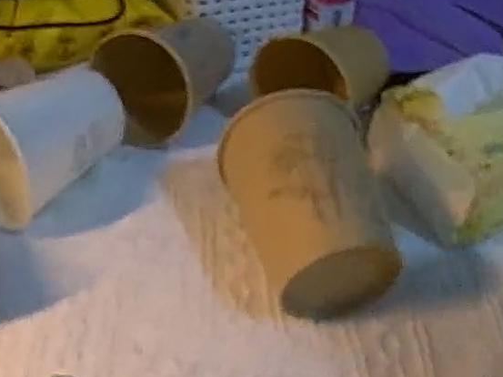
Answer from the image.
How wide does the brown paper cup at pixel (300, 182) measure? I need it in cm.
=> The brown paper cup at pixel (300, 182) is approximately 5.8cm in width.
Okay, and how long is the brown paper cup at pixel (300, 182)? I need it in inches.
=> End to end, the brown paper cup at pixel (300, 182) spans about 3.9in.
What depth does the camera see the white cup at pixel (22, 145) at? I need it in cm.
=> The camera sees the white cup at pixel (22, 145) at a depth of 22.9cm.
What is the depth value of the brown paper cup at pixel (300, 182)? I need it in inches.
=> The brown paper cup at pixel (300, 182) lies at roughly 8.5in from the camera.
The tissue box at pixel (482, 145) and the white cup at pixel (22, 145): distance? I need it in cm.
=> From the tissue box at pixel (482, 145) to the white cup at pixel (22, 145) it is 21.5cm.
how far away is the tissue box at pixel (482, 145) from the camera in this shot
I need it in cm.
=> Looking through the camera, the tissue box at pixel (482, 145) is about 25.4cm away.
